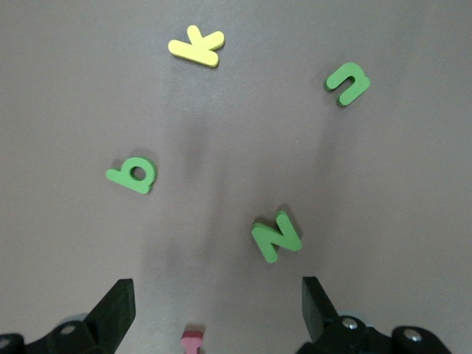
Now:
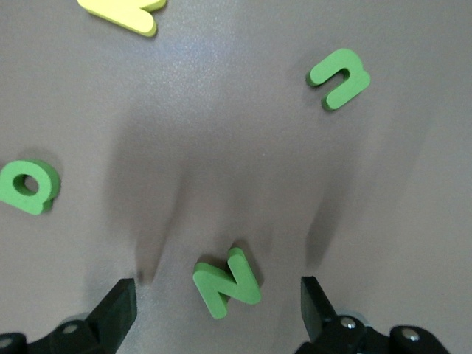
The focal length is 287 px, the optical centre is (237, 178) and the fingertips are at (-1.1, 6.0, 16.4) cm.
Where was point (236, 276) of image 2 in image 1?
[282, 230]
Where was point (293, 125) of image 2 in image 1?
[316, 119]
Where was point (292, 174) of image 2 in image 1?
[318, 154]
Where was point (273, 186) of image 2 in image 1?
[305, 164]
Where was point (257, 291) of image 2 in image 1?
[298, 241]
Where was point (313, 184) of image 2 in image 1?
[334, 161]
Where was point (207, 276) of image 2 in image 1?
[262, 231]
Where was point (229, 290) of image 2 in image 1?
[278, 241]
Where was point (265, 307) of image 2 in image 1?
[305, 253]
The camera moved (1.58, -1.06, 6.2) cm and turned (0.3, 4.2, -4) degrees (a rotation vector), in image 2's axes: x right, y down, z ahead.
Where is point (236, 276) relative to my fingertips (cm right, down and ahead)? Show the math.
Same point in image 1: (282, 230)
Lens distortion: small
Without the rotation = (282, 230) rotated by (-0.3, -4.2, 4) degrees = (257, 233)
Parallax in y = 233 - 276 = -43 px
Pixels from centre = 233 - 178 = 55 px
Depth = (focal length * move down - pixels from centre * move ahead) / parallax = (287 * (-1.06) - 55 * 6.2) / (-43) = (-304.22 - 341) / (-43) = -645.22 / (-43) = 15.0 cm
Right of the camera = (x - centre x) * depth / focal length = (236 - 237) * 15.0 / 287 = -0.1 cm
Down from the camera = (y - centre y) * depth / focal length = (276 - 178) * 15.0 / 287 = 5.1 cm
From the fingertips = (right, down, depth) - fingertips = (-0.1, 5.1, 15.0) - (-1.1, 6.0, 16.4) = (1.0, -0.9, -1.4) cm
If I closed now, would that point be between the fingertips? yes
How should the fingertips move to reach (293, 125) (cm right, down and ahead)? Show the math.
Same point in image 1: (316, 119)
Lens distortion: small
Without the rotation = (316, 119) rotated by (-0.3, -4.2, 4) degrees = (297, 126)
Parallax in x = 297 - 293 = 4 px, too small to triangulate
Estimated depth: about 14.5 cm
Right of the camera = (x - centre x) * depth / focal length = (293 - 237) * 14.5 / 287 = 2.8 cm
Down from the camera = (y - centre y) * depth / focal length = (125 - 178) * 14.5 / 287 = -2.7 cm
From the fingertips = (right, down, depth) - fingertips = (2.8, -2.7, 14.5) - (-1.1, 6.0, 16.4) = (3.9, -8.7, -1.9) cm
If I closed now, would that point be between the fingertips? no
